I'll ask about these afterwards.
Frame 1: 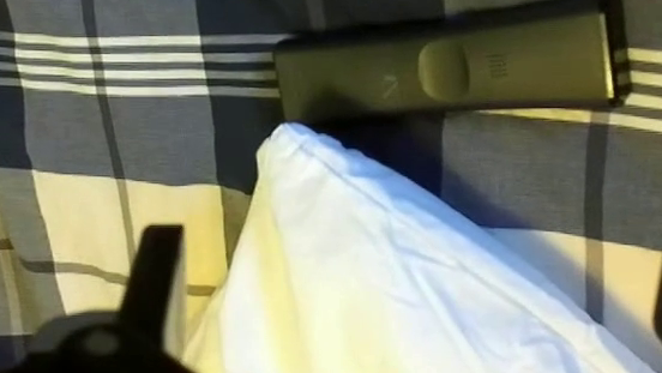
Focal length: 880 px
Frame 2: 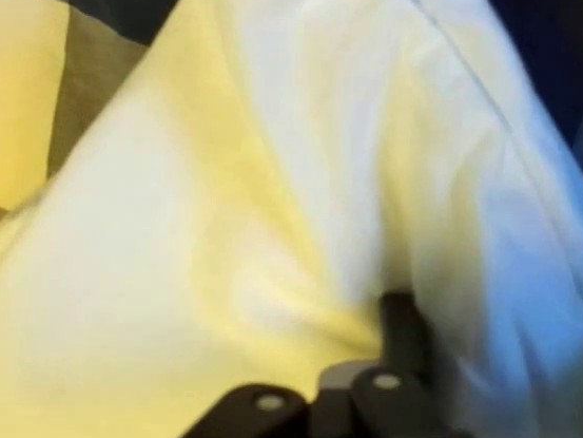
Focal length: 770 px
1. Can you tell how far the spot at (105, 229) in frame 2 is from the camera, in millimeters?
193
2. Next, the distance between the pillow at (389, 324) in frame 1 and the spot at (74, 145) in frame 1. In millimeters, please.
271
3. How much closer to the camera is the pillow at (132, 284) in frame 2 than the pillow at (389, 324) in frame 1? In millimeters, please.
258
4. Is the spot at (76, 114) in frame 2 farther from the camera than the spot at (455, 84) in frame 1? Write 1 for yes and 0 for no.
0
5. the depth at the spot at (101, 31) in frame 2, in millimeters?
234
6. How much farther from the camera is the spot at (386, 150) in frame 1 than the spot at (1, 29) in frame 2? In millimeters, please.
247
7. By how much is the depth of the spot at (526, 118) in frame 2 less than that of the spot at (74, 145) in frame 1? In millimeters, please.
452
